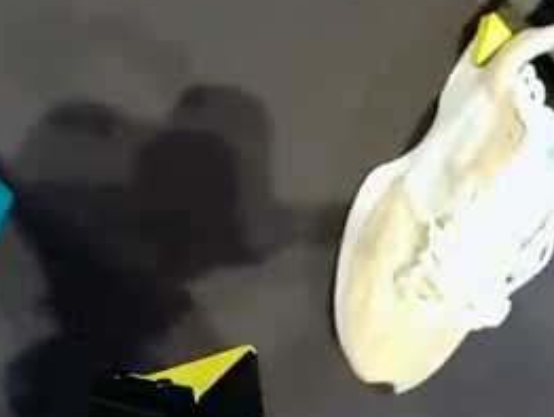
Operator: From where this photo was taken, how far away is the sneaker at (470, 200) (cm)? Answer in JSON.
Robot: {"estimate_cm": 22.9}
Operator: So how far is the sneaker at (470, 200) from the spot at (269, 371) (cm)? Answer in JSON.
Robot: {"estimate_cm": 18.7}
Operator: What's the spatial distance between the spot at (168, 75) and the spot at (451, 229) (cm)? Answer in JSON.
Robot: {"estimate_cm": 20.7}
